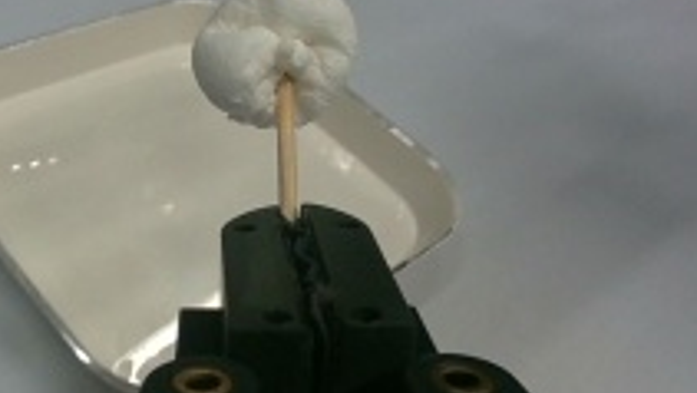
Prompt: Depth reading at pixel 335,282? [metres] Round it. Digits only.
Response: 0.09

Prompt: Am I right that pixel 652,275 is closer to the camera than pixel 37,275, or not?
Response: no

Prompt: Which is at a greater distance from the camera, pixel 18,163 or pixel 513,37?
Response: pixel 513,37

